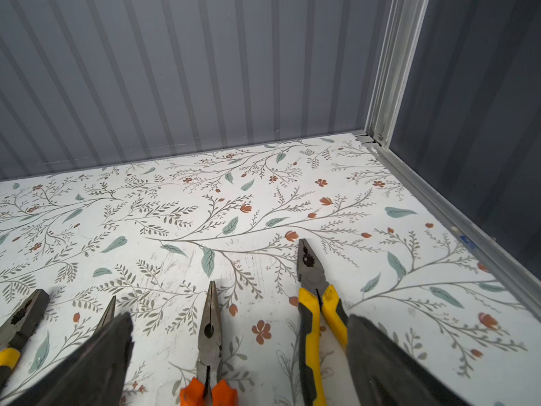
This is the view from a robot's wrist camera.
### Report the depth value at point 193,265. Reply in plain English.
Somewhere near 24.1 centimetres.

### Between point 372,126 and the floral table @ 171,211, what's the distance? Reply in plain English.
Roughly 43.2 centimetres.

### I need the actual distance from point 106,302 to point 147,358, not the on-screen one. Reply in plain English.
approx 7.6 centimetres

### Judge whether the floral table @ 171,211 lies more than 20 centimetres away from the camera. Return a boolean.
True

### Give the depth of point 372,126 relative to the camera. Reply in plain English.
Maybe 50.5 centimetres.

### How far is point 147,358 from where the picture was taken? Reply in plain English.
It's 17.4 centimetres away.

